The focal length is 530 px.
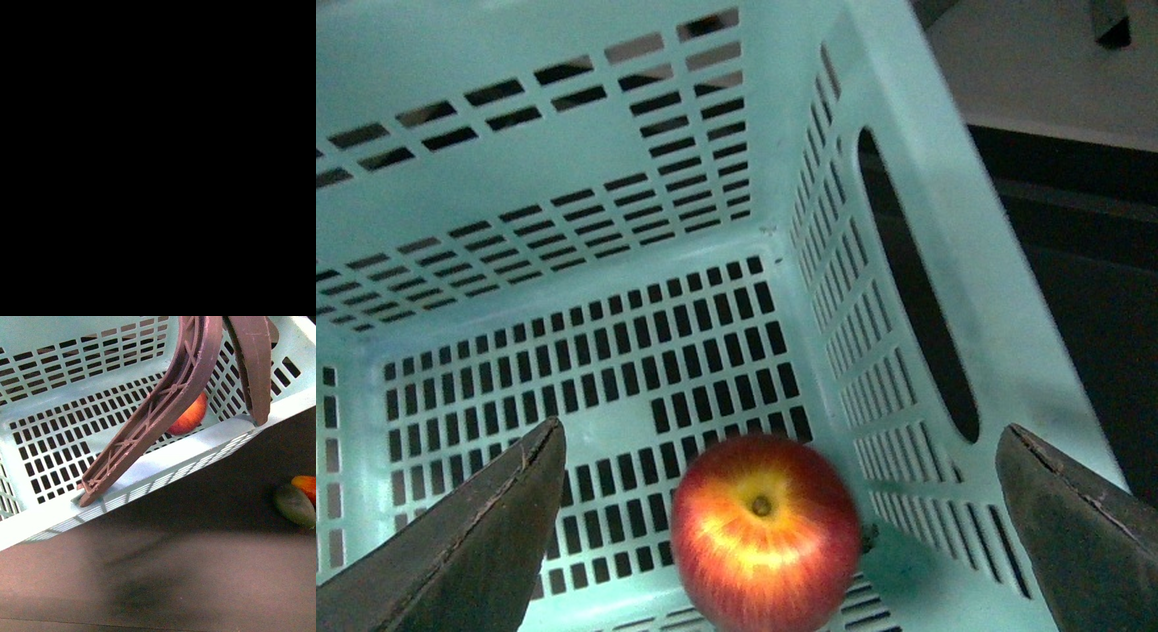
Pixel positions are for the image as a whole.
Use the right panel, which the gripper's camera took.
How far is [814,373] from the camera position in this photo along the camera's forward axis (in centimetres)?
30.6

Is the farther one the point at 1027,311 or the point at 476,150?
the point at 476,150

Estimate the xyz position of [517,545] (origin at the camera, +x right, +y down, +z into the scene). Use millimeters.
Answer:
(-34, 35, 82)

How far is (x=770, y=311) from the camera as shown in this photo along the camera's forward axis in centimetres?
32.3

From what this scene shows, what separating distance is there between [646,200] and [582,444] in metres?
0.147

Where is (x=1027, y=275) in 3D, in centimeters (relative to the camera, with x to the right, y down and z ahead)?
(7.3, -1.2, 13.1)

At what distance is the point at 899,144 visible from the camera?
149 mm

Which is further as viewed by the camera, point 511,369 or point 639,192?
point 511,369

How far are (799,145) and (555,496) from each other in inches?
7.92

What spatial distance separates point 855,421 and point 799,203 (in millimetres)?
120

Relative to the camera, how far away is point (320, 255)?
239 mm

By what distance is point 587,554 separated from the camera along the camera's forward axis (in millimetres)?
296

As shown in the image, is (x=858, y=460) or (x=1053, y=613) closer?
(x=1053, y=613)

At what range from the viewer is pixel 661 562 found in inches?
11.54

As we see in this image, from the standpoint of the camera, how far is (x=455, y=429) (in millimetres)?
320

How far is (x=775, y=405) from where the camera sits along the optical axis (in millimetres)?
304

